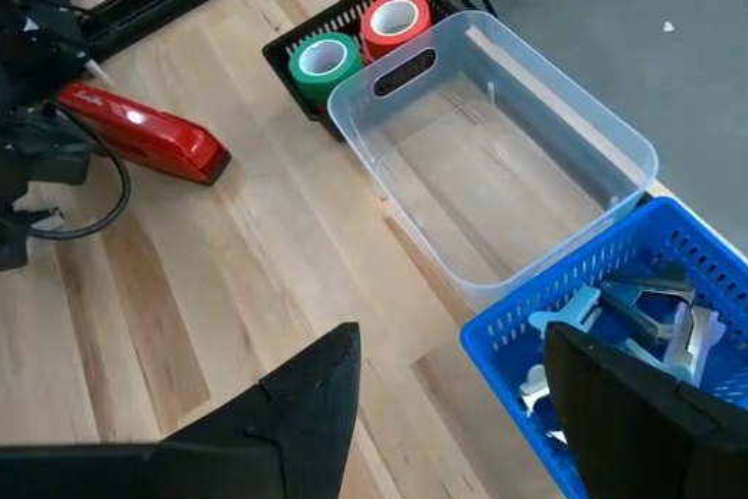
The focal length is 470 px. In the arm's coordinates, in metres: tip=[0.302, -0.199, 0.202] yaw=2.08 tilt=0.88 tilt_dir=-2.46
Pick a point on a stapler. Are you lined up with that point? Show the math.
Stapler: at (140, 129)
Spot straight below the gripper: (502, 449)
Gap right in the picture ≈ -0.290 m
Gap up in the picture ≈ 0.262 m
Picture right, in the arm's axes = (cos(yaw), sin(yaw)) = (cos(2.08), sin(2.08)) = (-0.487, 0.873)
Picture up, in the arm's axes = (-sin(yaw), cos(yaw)) = (-0.873, -0.487)
Move = gap right × picture right + gap up × picture up = -0.290 × (-0.487, 0.873) + 0.262 × (-0.873, -0.487) = (-0.087, -0.381) m
New position = tip + move = (0.302, -0.199) + (-0.087, -0.381) = (0.215, -0.580) m
Length of the move = √((-0.087)² + (-0.381)²) = 0.391 m
Lined up (within 0.02 m)? 0.391 ≥ 0.02, so no
